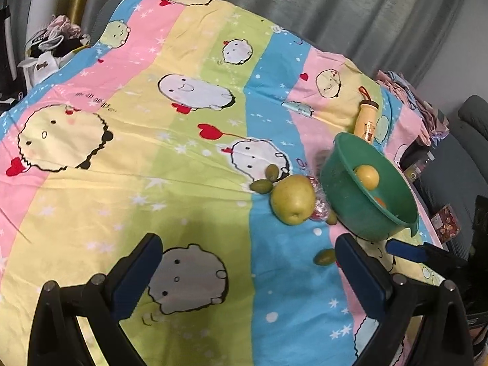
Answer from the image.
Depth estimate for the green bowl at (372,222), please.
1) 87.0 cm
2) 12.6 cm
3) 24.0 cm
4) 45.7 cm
3) 24.0 cm
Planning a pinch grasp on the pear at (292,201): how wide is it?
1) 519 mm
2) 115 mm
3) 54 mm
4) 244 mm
3) 54 mm
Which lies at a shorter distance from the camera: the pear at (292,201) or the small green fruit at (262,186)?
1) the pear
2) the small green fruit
1) the pear
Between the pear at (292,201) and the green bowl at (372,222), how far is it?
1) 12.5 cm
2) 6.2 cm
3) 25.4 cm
1) 12.5 cm
